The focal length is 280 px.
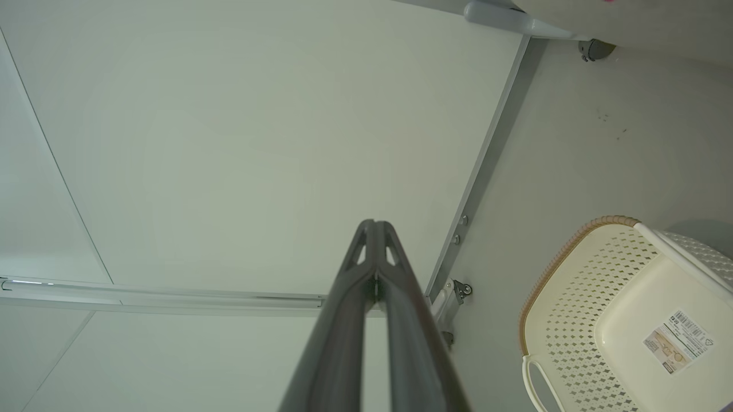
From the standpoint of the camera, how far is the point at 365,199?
2.826 feet

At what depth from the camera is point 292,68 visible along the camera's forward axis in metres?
0.654

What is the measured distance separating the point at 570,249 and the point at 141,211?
3.463 feet

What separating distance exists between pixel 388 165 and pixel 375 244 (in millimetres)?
726

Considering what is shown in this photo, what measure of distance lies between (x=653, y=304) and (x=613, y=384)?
14.1 cm

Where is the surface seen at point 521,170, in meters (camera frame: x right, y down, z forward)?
(0.408, -0.090, 0.728)

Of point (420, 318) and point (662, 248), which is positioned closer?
point (420, 318)

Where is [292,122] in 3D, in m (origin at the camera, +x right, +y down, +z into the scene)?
(-0.187, -0.212, 0.720)

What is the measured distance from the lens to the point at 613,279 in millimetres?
425

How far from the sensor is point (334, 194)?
842 millimetres

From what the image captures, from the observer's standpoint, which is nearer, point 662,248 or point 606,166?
point 662,248

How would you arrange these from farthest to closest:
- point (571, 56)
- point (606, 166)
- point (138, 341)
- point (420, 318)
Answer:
point (138, 341) > point (571, 56) > point (606, 166) > point (420, 318)

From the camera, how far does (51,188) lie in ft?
2.451

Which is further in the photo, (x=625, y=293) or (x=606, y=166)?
(x=606, y=166)

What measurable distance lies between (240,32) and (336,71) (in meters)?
0.221

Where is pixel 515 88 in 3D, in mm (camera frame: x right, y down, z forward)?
(399, -312, 740)

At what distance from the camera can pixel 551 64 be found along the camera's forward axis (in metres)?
0.648

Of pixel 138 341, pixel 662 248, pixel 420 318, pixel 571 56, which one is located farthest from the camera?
pixel 138 341

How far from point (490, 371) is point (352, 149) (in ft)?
2.443

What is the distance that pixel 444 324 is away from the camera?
1.080m

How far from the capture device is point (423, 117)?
2.414ft

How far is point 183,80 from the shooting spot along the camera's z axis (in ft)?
2.121

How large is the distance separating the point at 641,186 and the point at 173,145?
3.271 feet
